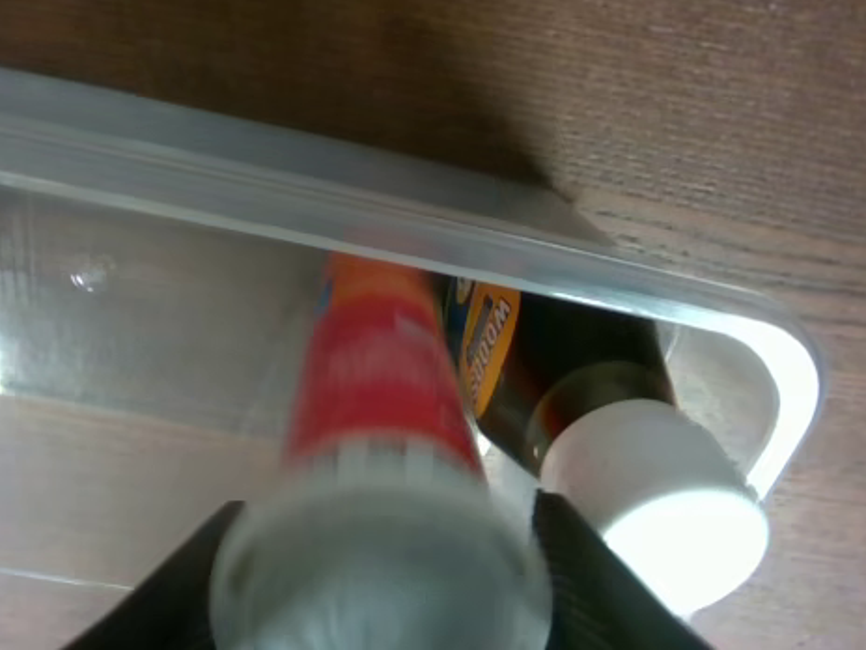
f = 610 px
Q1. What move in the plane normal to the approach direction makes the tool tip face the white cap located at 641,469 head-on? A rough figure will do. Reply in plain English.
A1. About 4 cm right and 1 cm up.

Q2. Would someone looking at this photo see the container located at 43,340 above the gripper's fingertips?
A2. Yes.

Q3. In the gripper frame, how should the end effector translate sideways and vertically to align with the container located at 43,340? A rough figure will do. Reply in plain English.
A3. It's 11 cm left and 3 cm down.

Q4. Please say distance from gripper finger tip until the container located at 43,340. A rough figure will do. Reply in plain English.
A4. Something like 16 cm.

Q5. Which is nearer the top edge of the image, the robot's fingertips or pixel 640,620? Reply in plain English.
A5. The robot's fingertips are closer to the top edge than pixel 640,620.

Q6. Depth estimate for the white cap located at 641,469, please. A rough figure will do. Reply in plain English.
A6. That's 9 cm.

